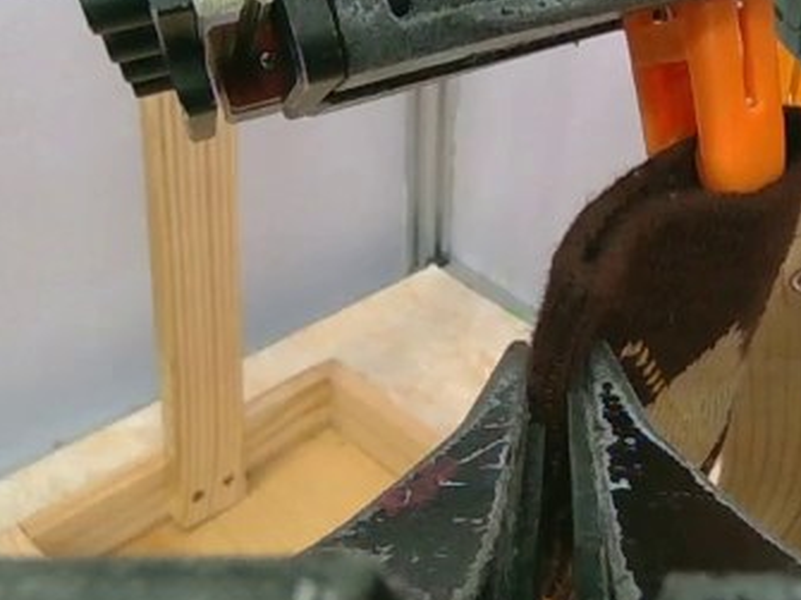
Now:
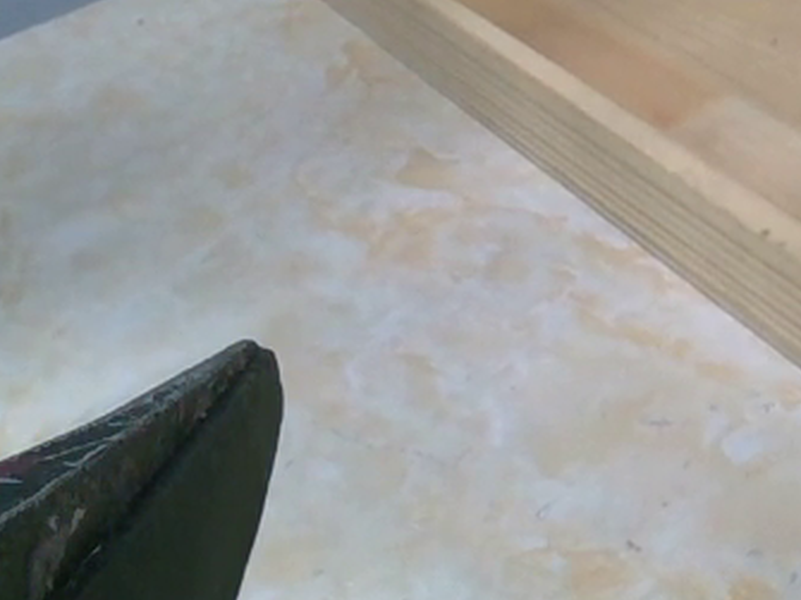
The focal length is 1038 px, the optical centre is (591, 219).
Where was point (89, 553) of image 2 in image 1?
on the gripper
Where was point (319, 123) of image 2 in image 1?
out of view
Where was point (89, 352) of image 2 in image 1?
out of view
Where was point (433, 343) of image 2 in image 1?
out of view
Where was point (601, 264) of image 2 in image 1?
out of view
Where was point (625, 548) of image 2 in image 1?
out of view
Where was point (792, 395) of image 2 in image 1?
out of view
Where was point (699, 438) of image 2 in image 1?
out of view
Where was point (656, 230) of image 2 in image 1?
out of view
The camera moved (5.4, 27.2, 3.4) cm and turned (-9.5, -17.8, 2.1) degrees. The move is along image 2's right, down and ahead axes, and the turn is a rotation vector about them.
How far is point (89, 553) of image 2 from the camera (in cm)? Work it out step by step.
In image 1: it moves with the camera, so can't triangulate
Estimated depth ≈ 9.1 cm
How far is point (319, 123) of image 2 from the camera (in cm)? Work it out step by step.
In image 1: out of view, so can't triangulate
Estimated depth ≈ 53.8 cm
